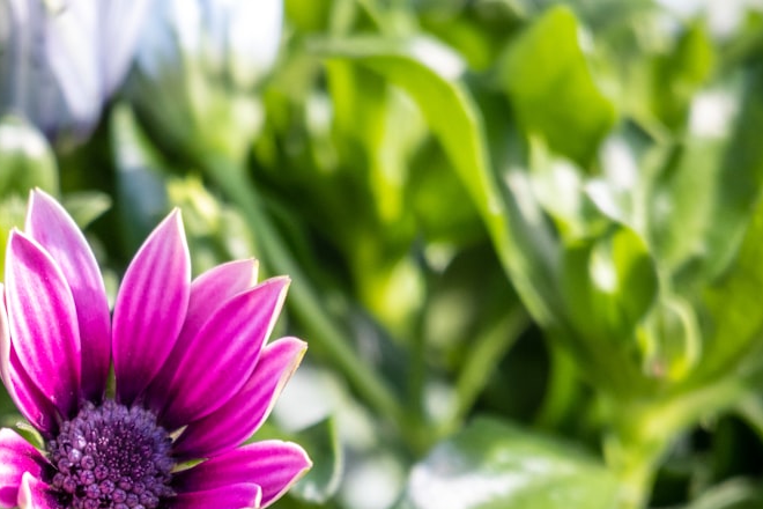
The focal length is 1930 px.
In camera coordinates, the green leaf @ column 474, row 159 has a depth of 242 millimeters.
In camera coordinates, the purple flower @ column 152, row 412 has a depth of 200 millimeters.
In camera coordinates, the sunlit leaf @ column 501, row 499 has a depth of 234 millimeters.
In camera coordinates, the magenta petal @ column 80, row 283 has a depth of 193 millimeters.
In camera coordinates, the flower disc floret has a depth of 193 millimeters.
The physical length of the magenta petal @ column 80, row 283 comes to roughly 21 millimeters.
